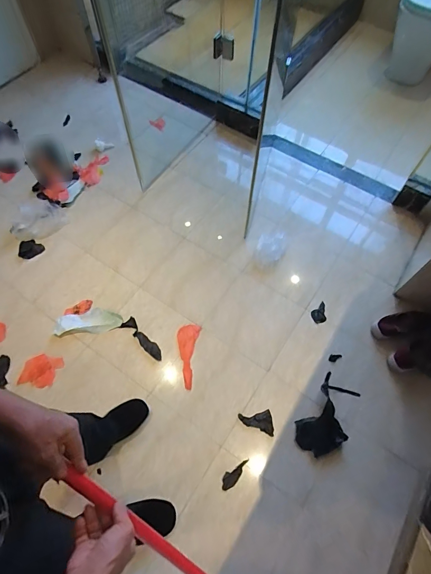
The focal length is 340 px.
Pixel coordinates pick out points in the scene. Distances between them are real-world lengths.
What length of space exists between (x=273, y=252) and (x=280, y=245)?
0.039m

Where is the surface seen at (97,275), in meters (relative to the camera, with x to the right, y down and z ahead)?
(-0.465, -0.045, 1.336)

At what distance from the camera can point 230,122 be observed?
1728mm

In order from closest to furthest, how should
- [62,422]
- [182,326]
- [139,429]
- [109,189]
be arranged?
[62,422], [139,429], [182,326], [109,189]

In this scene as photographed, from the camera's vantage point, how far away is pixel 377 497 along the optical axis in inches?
37.41

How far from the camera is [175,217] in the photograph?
1.464m

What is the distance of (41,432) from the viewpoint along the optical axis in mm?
400

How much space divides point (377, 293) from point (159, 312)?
2.684ft

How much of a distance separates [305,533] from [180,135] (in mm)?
1582

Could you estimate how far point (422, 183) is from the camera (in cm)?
128.4

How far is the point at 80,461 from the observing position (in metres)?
0.452

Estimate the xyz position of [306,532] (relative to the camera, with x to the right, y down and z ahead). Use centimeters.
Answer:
(25.6, 69.3, 95.9)

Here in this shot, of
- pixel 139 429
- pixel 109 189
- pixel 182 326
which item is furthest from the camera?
pixel 109 189

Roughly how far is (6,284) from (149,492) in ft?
3.029

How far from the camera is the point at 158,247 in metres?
1.417

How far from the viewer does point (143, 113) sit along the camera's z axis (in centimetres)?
156.4

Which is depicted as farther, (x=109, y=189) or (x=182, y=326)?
(x=109, y=189)

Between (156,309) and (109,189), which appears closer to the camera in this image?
(156,309)

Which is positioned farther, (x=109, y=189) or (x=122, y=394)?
(x=109, y=189)

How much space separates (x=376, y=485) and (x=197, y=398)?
582 mm

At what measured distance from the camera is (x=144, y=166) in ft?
5.016

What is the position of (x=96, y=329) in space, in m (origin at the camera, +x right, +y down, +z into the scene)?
(-0.435, 0.157, 1.240)

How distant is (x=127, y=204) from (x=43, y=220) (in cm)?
35.0
